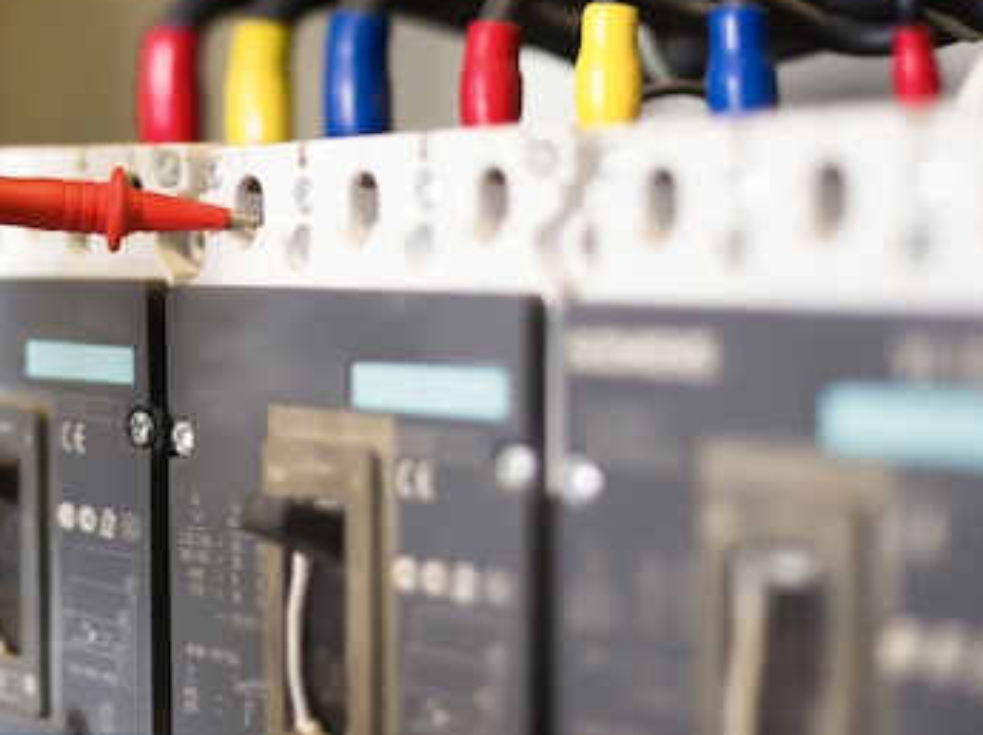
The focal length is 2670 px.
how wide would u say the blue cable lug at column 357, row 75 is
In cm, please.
1.6cm

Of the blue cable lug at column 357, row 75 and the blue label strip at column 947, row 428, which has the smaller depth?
The blue label strip

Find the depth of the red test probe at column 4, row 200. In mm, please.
597mm

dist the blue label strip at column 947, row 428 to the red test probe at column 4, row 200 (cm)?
21.8cm

